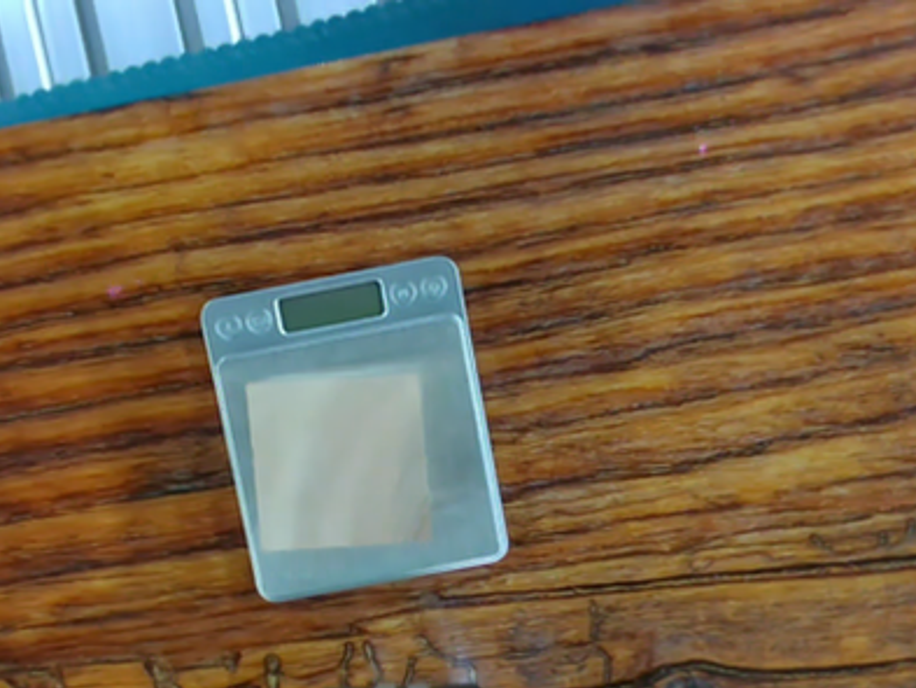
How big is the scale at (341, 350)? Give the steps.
Real span ~ 12.6 cm
Edges: (326, 277), (385, 582)
Span in pixels = sqrt((385 - 326)**2 + (582 - 277)**2) = 311 px
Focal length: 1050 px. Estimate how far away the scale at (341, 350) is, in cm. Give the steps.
Depth = focal length * real span / span in pixels = 1050 * 12.6 / 311 = 42.5 cm
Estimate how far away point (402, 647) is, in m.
0.447
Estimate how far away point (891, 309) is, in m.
0.428
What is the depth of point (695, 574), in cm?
44.1
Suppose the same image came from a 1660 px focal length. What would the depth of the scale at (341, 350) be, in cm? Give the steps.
Depth = focal length * real span / span in pixels = 1660 * 12.6 / 311 = 67.3 cm
